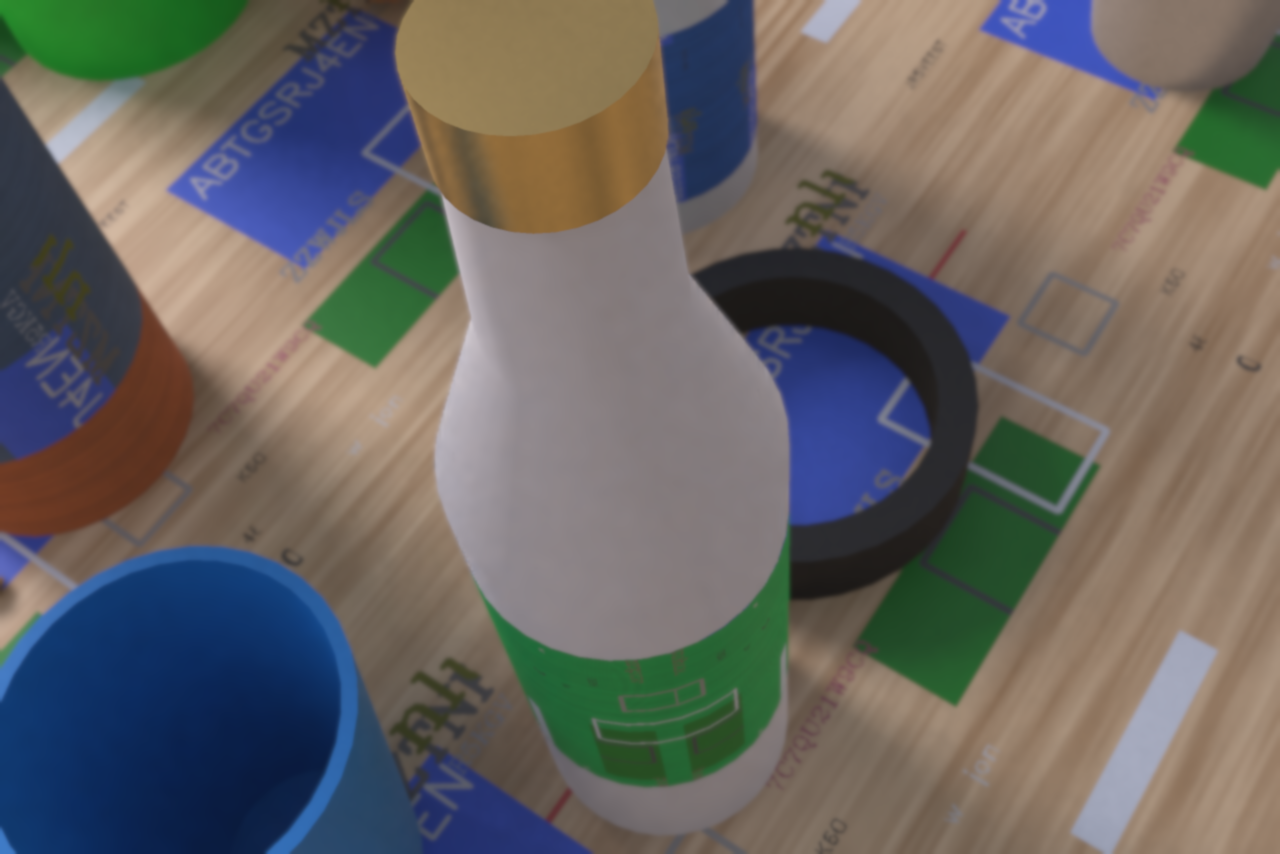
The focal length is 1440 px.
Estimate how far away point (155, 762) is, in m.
0.315
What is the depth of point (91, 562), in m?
0.398
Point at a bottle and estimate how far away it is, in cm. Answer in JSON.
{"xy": [603, 414], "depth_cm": 20.3}
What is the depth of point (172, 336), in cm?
43.5
